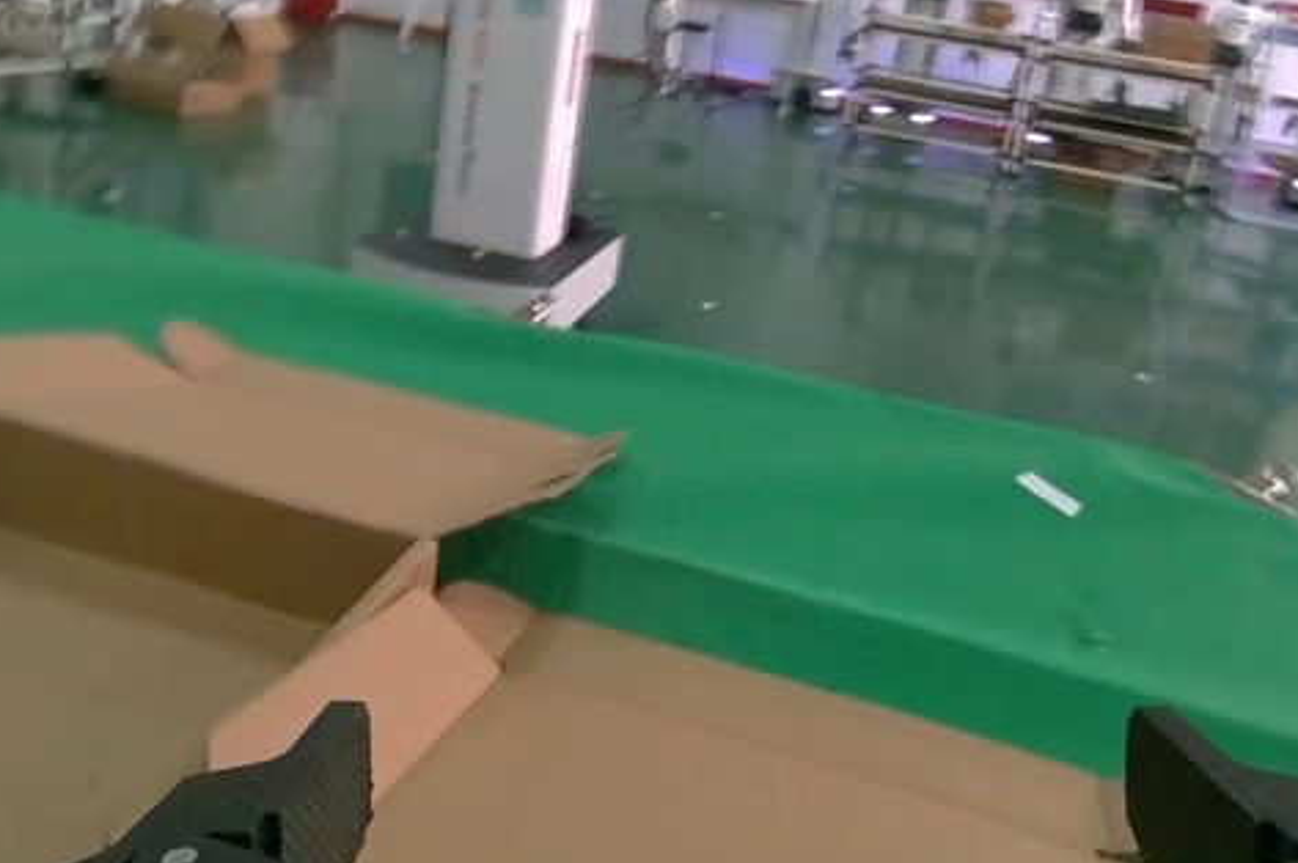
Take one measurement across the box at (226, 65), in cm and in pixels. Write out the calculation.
Physical size ≈ 62.1 cm
Edges: (139, 49), (275, 74)
Size in the image = √((275 − 139)² + (74 − 49)²) = 138 px
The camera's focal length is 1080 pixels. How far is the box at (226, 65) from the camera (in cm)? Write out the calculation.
Distance from the camera = focal length × physical size / size in the image = 1080 × 62.1 / 138 = 486.0 cm
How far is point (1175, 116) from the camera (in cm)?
581.9
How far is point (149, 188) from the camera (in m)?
3.739
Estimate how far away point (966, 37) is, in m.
5.907
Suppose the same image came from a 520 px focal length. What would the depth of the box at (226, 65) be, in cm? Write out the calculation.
Distance from the camera = focal length × physical size / size in the image = 520 × 62.1 / 138 = 234.0 cm
